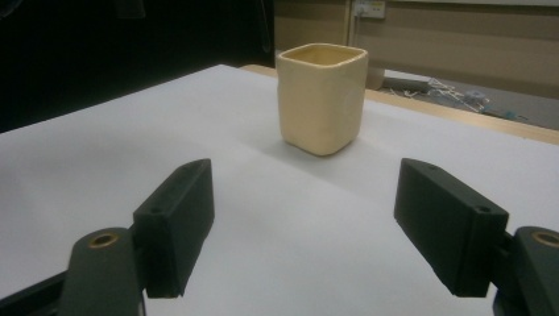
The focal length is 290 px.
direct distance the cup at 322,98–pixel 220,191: 14.3 centimetres.
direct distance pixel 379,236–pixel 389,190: 6.4 centimetres.
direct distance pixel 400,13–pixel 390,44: 14.9 centimetres.
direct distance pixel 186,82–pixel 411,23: 128.6 centimetres.
